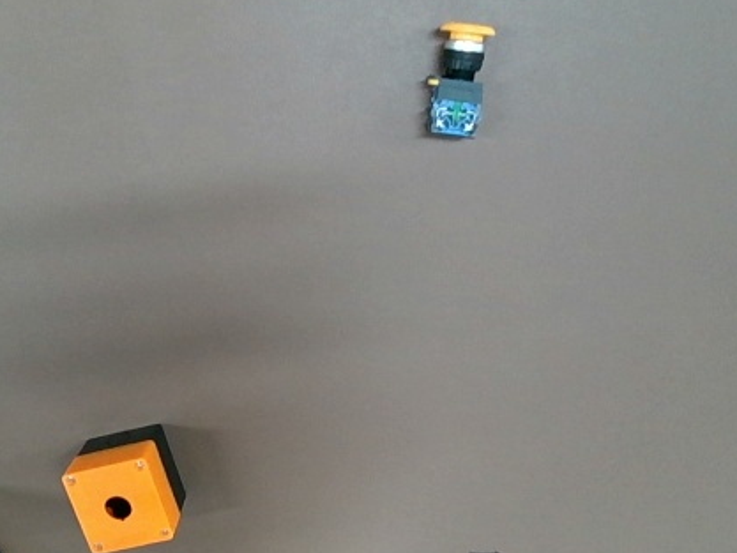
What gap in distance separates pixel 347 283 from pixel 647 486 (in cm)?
33.2

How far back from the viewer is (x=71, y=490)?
0.522 metres

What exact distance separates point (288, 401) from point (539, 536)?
0.267 m

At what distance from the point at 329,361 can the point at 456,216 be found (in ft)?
0.520

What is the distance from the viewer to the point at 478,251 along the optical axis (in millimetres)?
562

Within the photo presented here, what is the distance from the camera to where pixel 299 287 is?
55.9 centimetres

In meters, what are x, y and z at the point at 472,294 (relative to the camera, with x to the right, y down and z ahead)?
(0.084, 0.015, 0.570)

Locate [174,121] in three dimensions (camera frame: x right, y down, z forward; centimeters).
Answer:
(-14.9, -11.9, 52.0)

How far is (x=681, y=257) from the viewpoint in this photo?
1.881 feet

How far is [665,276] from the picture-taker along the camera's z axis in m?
0.577

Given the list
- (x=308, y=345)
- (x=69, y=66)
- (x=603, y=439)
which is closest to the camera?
(x=69, y=66)

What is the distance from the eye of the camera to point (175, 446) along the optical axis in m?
0.585

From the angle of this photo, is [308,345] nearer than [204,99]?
No

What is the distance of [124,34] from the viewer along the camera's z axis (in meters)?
0.503

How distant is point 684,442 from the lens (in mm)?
616

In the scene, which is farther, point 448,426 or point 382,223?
point 448,426

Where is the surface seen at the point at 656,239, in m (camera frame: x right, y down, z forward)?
(0.229, -0.029, 0.568)

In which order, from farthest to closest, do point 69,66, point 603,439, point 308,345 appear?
point 603,439 → point 308,345 → point 69,66

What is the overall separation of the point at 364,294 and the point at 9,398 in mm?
321

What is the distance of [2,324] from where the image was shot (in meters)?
0.548

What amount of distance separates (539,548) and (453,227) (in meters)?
0.317

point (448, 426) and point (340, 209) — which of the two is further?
point (448, 426)

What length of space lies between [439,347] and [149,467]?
0.256 meters
